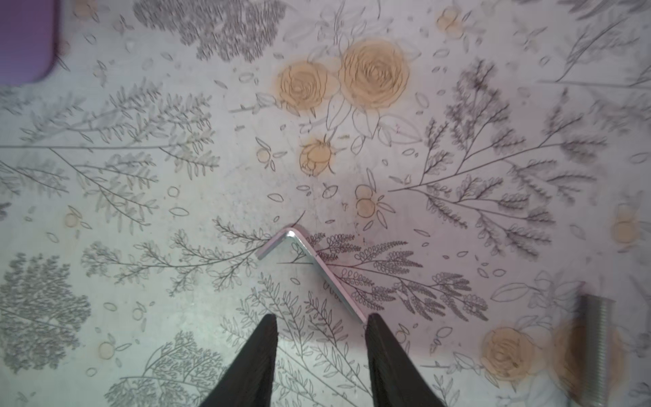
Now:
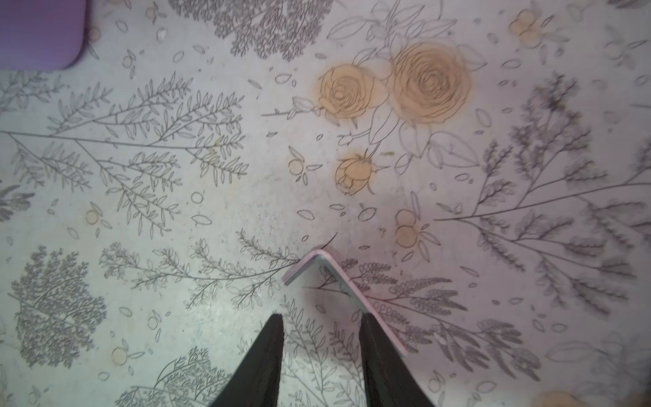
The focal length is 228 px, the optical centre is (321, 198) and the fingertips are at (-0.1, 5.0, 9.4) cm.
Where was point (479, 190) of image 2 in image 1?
[423, 162]
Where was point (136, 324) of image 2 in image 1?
[121, 317]
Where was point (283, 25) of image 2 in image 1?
[243, 31]
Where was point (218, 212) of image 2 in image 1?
[194, 203]
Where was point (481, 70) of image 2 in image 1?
[417, 60]
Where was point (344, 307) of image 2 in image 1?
[316, 277]
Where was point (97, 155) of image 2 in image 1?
[73, 161]
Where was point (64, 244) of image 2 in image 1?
[44, 249]
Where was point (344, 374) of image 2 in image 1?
[321, 337]
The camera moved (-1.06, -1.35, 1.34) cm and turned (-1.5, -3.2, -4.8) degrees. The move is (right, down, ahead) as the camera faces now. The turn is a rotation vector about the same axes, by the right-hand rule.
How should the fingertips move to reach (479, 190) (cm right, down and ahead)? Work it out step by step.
In image 1: (423, 162)
Lens distortion: small
With the camera's turn undone = (423, 162) rotated by (1.5, 3.2, 4.8) degrees = (442, 164)
Parallax in x = 442 - 479 = -37 px
Pixels from centre = 442 - 321 = 121 px
Depth = (focal length × move right - pixels from centre × move ahead) / parallax = (228 × (-1.06) - 121 × 1.34) / (-37) = (-241.68 - 162.14) / (-37) = -403.82 / (-37) = 10.9 cm
Right of the camera = (x - centre x) × depth / focal length = (479 - 321) × 10.9 / 228 = 7.6 cm
Down from the camera = (y - centre y) × depth / focal length = (190 - 198) × 10.9 / 228 = -0.4 cm
Offset = (right, down, depth) - fingertips = (7.6, -0.4, 10.9) - (-0.1, 5.0, 9.4) = (7.7, -5.4, 1.5) cm
Between the fingers? no
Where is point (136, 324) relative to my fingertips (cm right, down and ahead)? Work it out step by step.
In image 1: (121, 317)
Lens distortion: small
With the camera's turn undone = (121, 317) rotated by (1.5, 3.2, 4.8) degrees = (136, 289)
Parallax in y = 289 - 324 = -35 px
Pixels from centre = 289 - 198 = 91 px
Depth = (focal length × move down - pixels from centre × move ahead) / parallax = (228 × (-1.35) - 91 × 1.34) / (-35) = (-307.8 - 121.94) / (-35) = -429.74 / (-35) = 12.3 cm
Right of the camera ≈ -10.0 cm
Down from the camera ≈ 6.4 cm
Offset = (right, down, depth) - fingertips = (-10.0, 6.4, 12.3) - (-0.1, 5.0, 9.4) = (-9.9, 1.4, 2.9) cm
Between the fingers? no
